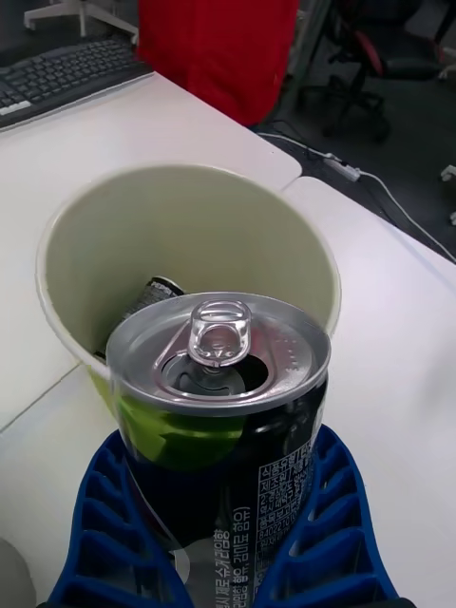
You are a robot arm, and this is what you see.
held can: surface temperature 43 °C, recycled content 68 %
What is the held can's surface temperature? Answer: The held can's surface temperature is 43 °C.
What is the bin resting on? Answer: The bin is resting on a white table.
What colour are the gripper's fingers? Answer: The gripper's fingers are blue.
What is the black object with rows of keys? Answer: It is a computer keyboard.
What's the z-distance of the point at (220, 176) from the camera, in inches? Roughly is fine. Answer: roughly 12 inches
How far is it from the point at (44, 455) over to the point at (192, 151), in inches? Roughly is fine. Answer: roughly 22 inches
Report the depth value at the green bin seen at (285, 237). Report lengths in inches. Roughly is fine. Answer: roughly 13 inches
